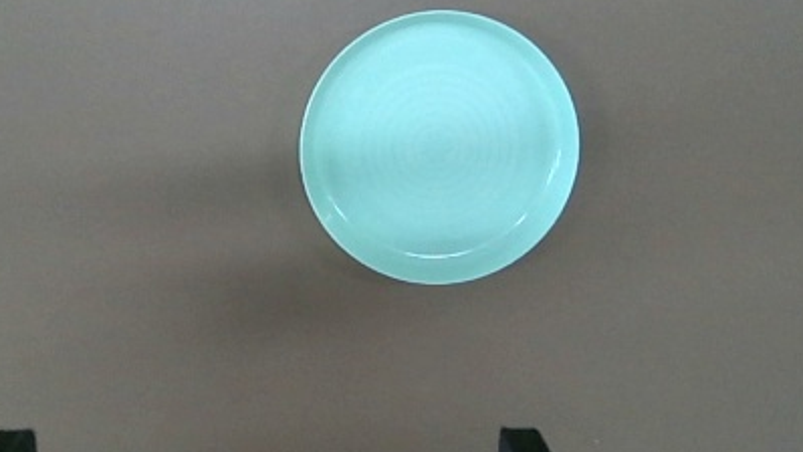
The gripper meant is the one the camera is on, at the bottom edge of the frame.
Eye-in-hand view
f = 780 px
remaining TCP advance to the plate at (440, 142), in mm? about 369 mm
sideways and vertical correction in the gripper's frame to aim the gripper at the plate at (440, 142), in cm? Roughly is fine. right: 9 cm, up: 4 cm
